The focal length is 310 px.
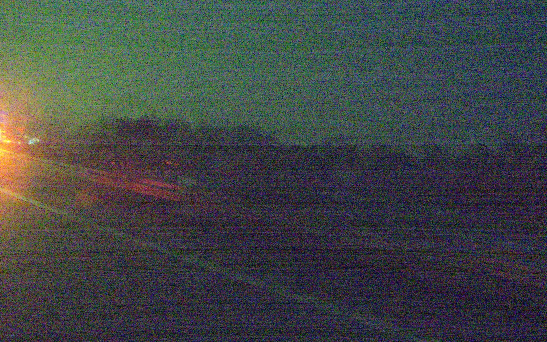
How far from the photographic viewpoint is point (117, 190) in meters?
12.8

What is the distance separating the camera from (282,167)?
13.6 m

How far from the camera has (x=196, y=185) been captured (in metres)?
10.6

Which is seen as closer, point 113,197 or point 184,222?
point 184,222

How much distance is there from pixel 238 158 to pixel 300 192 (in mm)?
3252

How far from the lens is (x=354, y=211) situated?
1930 inches

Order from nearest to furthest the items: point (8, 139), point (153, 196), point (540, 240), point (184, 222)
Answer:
1. point (184, 222)
2. point (153, 196)
3. point (8, 139)
4. point (540, 240)

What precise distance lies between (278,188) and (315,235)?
223 inches

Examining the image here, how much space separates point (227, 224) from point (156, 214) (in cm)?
307

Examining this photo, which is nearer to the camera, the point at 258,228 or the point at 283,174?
the point at 258,228

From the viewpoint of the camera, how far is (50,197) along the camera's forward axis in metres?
10.2

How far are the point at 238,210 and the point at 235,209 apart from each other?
0.13 m

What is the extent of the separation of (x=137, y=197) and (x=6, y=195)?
385 centimetres

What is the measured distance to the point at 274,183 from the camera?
1360 cm

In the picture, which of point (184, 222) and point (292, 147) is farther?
point (292, 147)

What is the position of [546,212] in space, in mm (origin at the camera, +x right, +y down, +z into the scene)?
(67244, 9854, 77654)

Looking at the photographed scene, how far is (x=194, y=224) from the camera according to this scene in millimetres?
9564

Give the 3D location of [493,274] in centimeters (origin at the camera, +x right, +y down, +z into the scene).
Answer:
(411, 187, 586)

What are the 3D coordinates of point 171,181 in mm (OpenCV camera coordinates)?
(-3455, 328, 10524)

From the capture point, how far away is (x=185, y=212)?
10372 millimetres

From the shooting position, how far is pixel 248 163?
1429cm

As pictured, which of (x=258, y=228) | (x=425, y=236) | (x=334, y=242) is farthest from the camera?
(x=258, y=228)

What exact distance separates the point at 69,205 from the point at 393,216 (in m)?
46.8
